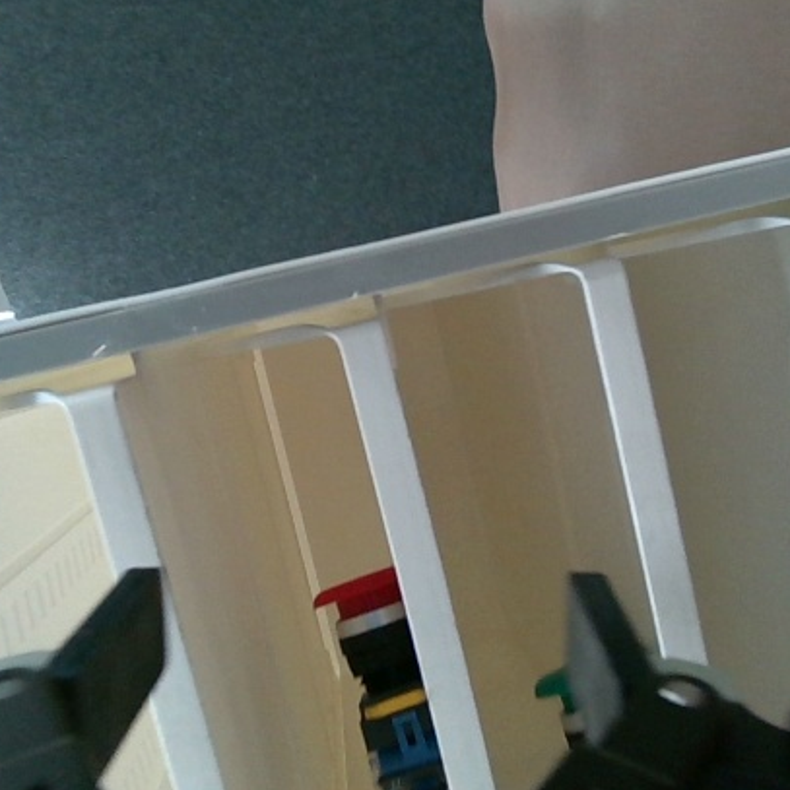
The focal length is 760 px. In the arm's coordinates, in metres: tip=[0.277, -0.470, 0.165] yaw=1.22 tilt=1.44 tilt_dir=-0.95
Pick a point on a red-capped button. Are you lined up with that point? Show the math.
Red-capped button: at (369, 598)
Where the gripper would land if lowered straight down: right of the image
Error right in the image ≈ -0.023 m
Error up in the image ≈ -0.096 m
Image right, in the arm's axes = (cos(yaw), sin(yaw)) = (cos(1.22), sin(1.22)) = (0.344, 0.939)
Image up, in the arm's axes = (-sin(yaw), cos(yaw)) = (-0.939, 0.344)
Move = error right · image right + error up · image up = -0.023 · (0.344, 0.939) + (-0.096) · (-0.939, 0.344) = (0.082, -0.055) m
Target = tip + move = (0.277, -0.470) + (0.082, -0.055) = (0.359, -0.525) m
Length of the move = √(0.082² + (-0.055)²) = 0.099 m
Lined up (within 0.02 m)? 0.099 ≥ 0.02, so no
